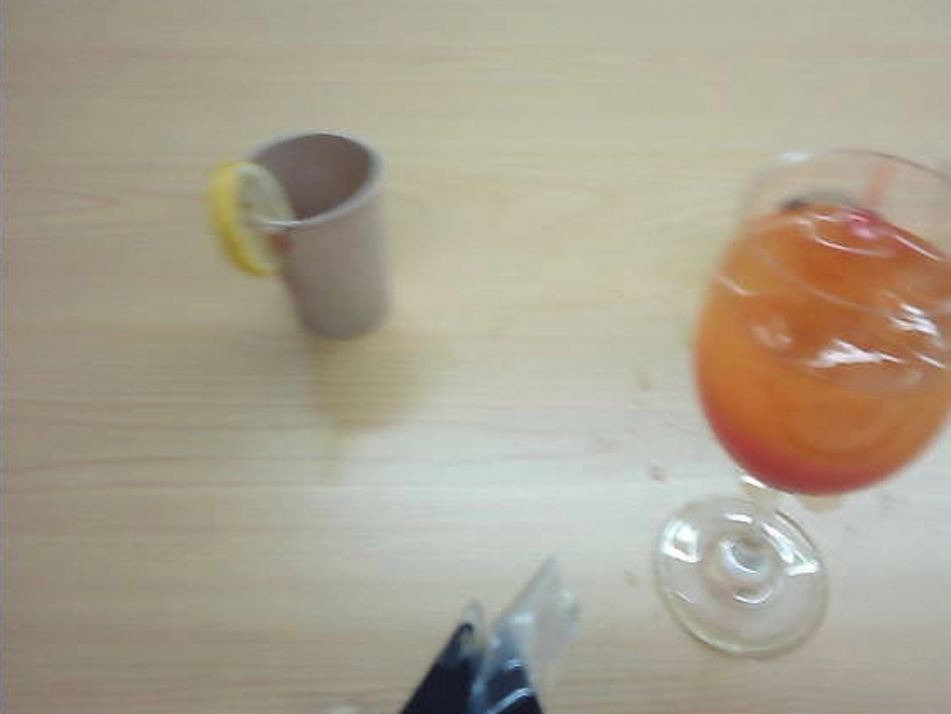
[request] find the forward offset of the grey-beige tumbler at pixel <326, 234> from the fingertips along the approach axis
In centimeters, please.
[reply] Approx. 28.8 centimeters.
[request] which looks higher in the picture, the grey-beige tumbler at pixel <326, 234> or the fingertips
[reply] The grey-beige tumbler at pixel <326, 234> is higher in the picture.
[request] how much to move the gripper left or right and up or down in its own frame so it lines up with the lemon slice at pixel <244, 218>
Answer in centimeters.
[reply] To center the lemon slice at pixel <244, 218> on the tool axis, the gripper moves 13.4 centimeters left and 4.0 centimeters down.
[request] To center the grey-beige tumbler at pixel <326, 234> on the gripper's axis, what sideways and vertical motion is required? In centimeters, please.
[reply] The sideways and vertical offset from the gripper's axis to the grey-beige tumbler at pixel <326, 234> is 10.5 centimeters left and 5.5 centimeters down.
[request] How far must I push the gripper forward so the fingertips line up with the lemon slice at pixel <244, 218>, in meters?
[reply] It's 0.268 meters.
